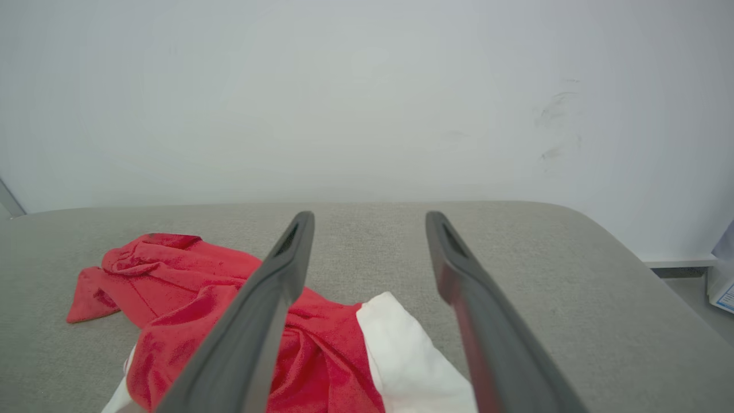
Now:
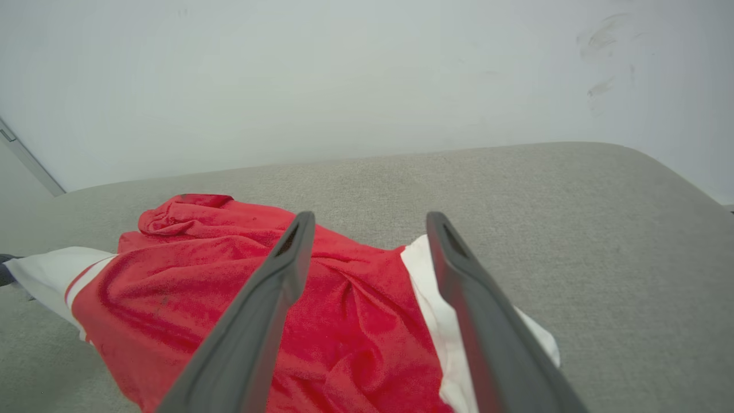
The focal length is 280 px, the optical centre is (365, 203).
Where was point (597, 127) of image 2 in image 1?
[550, 186]
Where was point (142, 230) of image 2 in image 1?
[105, 269]
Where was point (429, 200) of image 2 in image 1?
[391, 252]
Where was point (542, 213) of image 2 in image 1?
[491, 271]
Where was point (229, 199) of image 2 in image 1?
[197, 240]
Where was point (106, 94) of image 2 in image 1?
[84, 118]
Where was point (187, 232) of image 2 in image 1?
[151, 273]
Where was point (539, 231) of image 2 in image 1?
hidden
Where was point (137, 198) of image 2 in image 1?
[102, 229]
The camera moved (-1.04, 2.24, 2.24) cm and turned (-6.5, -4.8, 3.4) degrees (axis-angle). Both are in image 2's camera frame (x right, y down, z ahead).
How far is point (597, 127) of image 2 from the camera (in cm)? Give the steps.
In image 1: (550, 186)
Lens distortion: too large to triangulate
Depth by eye ≈ 53.2 cm
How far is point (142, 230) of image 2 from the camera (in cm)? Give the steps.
In image 1: (105, 269)
Lens distortion: too large to triangulate
Depth by eye ≈ 29.6 cm
